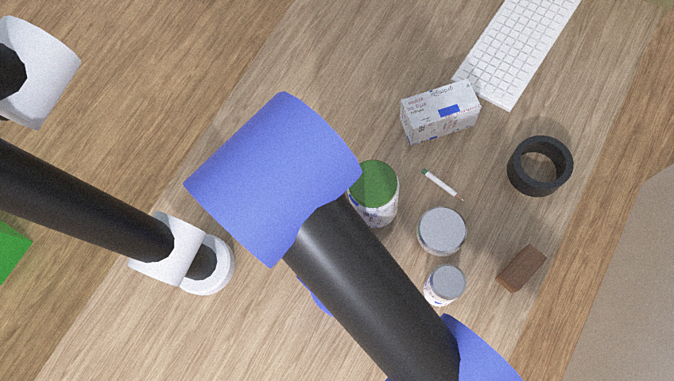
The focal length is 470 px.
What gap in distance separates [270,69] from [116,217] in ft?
1.720

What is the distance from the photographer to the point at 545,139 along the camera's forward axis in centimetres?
82.4

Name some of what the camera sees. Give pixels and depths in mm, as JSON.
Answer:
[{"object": "keyboard", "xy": [513, 48], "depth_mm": 922}, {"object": "can", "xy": [441, 231], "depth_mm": 804}, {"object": "box", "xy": [439, 112], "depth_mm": 831}]

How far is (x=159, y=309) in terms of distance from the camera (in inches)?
33.31

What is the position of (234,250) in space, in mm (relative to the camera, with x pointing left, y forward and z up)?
(190, 867, -112)

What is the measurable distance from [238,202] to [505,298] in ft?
1.969

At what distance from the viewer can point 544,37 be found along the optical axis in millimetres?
923

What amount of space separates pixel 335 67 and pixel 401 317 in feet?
2.192

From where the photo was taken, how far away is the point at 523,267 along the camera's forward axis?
0.756m

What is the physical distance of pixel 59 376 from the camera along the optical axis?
0.826 meters

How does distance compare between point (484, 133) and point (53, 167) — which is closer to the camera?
point (53, 167)

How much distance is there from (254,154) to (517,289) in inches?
22.05

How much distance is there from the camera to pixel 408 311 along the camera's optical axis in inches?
16.60

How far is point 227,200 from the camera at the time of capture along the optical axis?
346 mm

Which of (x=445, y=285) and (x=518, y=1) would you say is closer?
(x=445, y=285)

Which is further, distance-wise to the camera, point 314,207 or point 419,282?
point 419,282

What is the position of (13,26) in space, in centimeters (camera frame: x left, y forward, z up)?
(32.8, 47.2, 16.6)

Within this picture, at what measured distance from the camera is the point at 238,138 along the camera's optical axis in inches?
14.61
